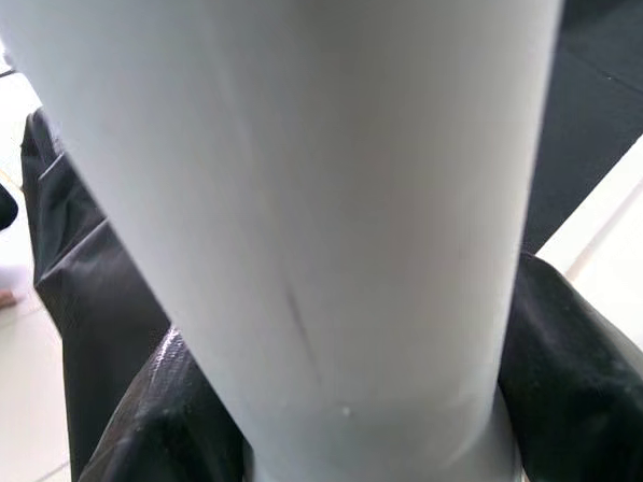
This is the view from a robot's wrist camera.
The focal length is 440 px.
[request] How far is the spot at pixel (249,90) located from the spot at pixel (361,32) in mm? Number only.
[reply] 12
[request] how far away is the spot at pixel (173,339) from the camera in this shot
[mm] Number only.
[reply] 67
[request] Please tell me the depth of the spot at pixel (456,467) as seen from the camera. [mm] Number only.
[reply] 61
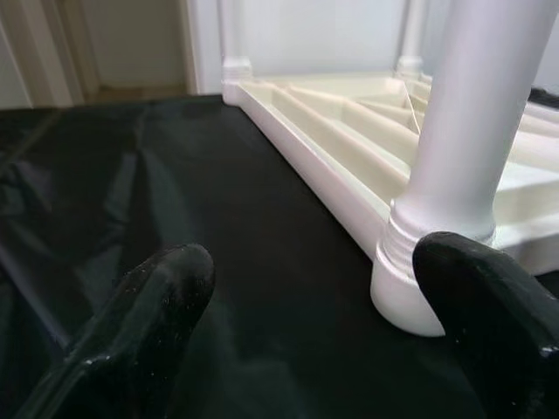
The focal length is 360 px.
[request] How far is the spot at pixel (403,210) located from the spot at pixel (236,78) in mm? Number only.
[reply] 439
[request] how far away is the spot at pixel (445,111) from the camera in this shot
[mm] Number only.
[reply] 139
[request] Please tell me the depth of the spot at pixel (236,78) as seen from the camera. [mm] Number only.
[reply] 533
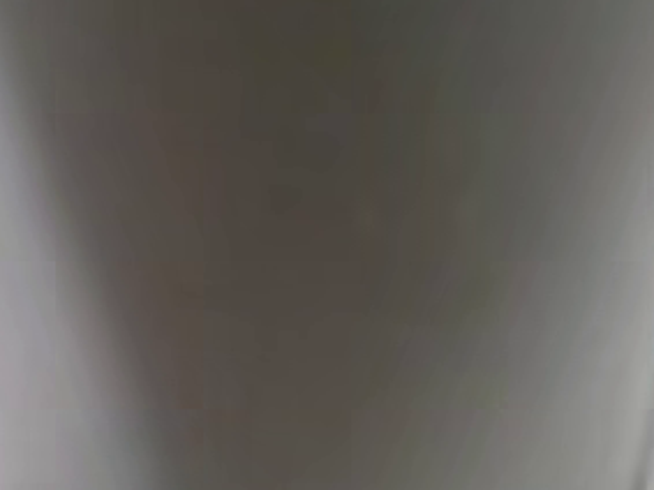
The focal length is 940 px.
[request] How far is the spot at pixel (403,75) located from the spot at pixel (449,269) in mm? Number only.
[reply] 12
[request] how far away is the spot at pixel (112,84) from the camera in this shot
[mm] Number only.
[reply] 47
[request] Please tell me the depth of the spot at pixel (354,241) as seen from the camera. [mm] Number only.
[reply] 52
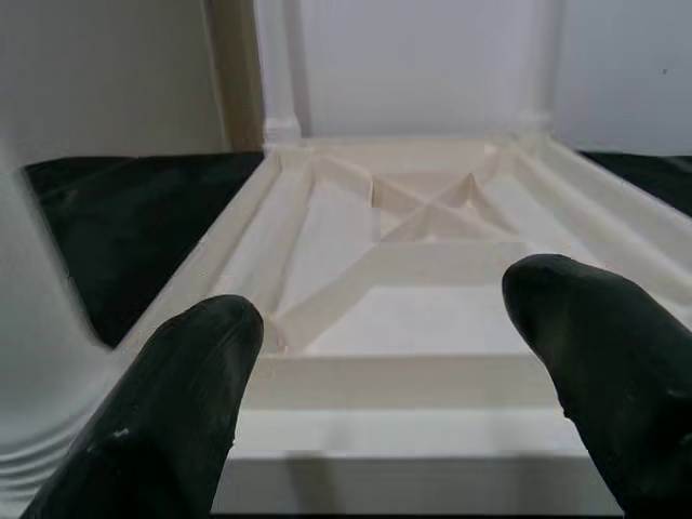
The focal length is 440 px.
[request] How far is the spot at pixel (190,491) located from the spot at pixel (638,361) in mm? Number only.
[reply] 69
[request] how far away is the spot at pixel (109,398) from the camera in this shot
[mm] Number only.
[reply] 65
[request] Please tell me the depth of the spot at pixel (532,347) as seen from the camera. [mm] Number only.
[reply] 98
